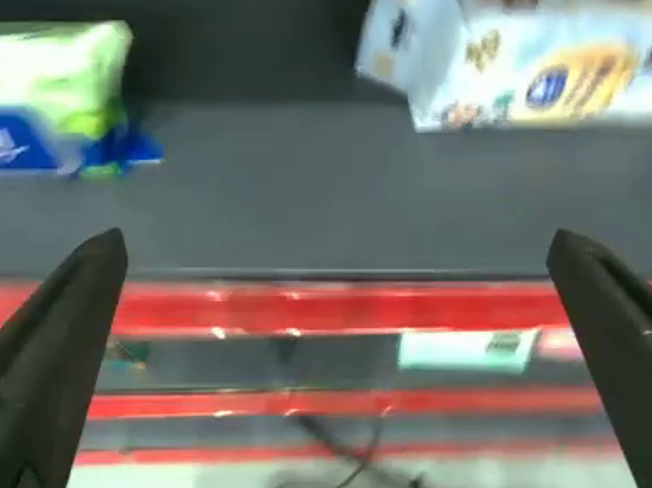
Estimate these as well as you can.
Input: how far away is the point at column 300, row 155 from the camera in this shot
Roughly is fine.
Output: 14 inches
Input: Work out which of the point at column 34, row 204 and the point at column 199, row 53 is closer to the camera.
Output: the point at column 34, row 204
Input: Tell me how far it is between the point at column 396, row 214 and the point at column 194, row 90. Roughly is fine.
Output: 7 inches
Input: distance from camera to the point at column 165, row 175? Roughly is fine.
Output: 14 inches
